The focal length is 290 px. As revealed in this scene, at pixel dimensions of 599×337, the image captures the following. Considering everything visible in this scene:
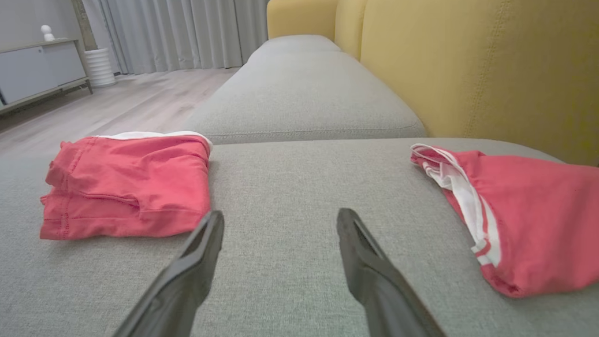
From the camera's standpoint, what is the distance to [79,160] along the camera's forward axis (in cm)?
25.0

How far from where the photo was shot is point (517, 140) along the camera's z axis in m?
0.551

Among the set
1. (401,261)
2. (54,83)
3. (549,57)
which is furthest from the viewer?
(54,83)

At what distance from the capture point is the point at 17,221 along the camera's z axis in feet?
0.834

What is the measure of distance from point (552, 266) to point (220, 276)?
0.220 m

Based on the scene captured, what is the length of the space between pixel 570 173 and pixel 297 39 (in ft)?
7.261

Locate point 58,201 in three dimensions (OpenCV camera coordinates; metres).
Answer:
(-0.196, 0.026, 0.212)

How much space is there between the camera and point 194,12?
3.381 meters

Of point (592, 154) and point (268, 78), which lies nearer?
point (592, 154)

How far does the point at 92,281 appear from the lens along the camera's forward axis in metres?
0.190

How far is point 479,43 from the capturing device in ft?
1.702

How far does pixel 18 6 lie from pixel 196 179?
327.0 cm

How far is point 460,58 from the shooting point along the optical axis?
22.23 inches

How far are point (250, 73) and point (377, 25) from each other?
551 millimetres

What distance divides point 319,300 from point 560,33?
57.0 centimetres

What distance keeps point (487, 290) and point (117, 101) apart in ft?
9.204

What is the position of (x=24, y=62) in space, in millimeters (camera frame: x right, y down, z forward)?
(-2029, -794, 1952)

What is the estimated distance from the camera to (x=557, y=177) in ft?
0.852

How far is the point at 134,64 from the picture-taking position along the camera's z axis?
3.607 metres

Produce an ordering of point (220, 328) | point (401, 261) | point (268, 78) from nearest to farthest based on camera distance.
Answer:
point (220, 328) → point (401, 261) → point (268, 78)

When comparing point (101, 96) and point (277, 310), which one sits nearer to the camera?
point (277, 310)

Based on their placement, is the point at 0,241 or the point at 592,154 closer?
the point at 0,241

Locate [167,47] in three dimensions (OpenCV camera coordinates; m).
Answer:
(-1.642, -1.504, 3.547)
